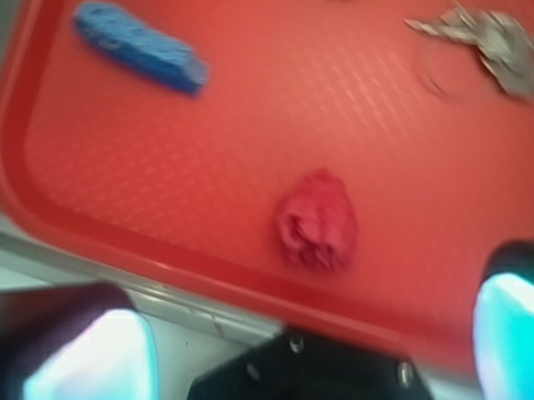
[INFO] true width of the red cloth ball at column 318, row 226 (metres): 0.04
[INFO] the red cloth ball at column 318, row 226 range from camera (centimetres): 21
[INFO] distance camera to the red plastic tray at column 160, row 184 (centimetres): 25
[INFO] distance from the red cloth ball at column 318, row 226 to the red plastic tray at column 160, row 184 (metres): 0.10
